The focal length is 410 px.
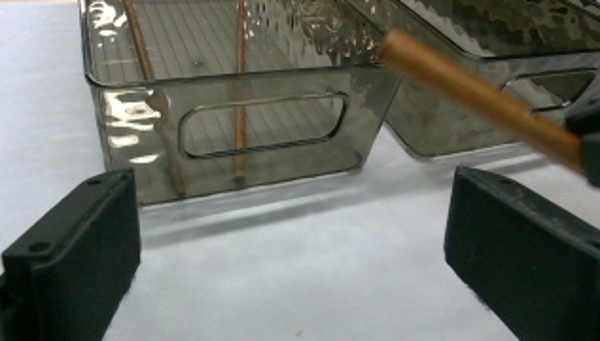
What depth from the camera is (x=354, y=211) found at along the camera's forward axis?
23.5cm

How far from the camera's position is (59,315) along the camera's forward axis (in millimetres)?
61

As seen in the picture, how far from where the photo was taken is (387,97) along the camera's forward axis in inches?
8.64

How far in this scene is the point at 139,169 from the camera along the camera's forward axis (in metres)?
0.185

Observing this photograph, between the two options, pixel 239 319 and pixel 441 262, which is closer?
pixel 239 319

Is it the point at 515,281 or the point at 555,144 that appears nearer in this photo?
the point at 515,281

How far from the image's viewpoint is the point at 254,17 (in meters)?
0.377

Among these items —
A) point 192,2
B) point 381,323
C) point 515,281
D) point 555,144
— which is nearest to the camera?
point 515,281

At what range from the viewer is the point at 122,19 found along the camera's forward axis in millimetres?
336

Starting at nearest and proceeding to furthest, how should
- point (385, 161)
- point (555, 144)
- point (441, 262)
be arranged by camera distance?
point (555, 144)
point (441, 262)
point (385, 161)

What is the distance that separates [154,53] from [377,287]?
0.767 ft

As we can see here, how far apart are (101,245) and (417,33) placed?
9.06 inches

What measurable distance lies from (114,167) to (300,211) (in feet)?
0.324

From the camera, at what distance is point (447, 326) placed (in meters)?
0.195

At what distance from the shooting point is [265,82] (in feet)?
0.580

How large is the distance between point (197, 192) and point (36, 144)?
0.101 metres

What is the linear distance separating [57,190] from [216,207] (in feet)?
0.272

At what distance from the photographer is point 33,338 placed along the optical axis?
62mm

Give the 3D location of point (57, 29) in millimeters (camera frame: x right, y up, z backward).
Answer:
(-196, 114, -312)

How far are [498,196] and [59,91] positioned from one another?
0.900 feet

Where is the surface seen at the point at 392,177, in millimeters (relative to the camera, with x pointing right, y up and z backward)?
(57, -4, -262)

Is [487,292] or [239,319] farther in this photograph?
[239,319]

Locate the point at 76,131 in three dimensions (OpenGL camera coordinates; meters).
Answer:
(-0.135, 0.023, -0.235)
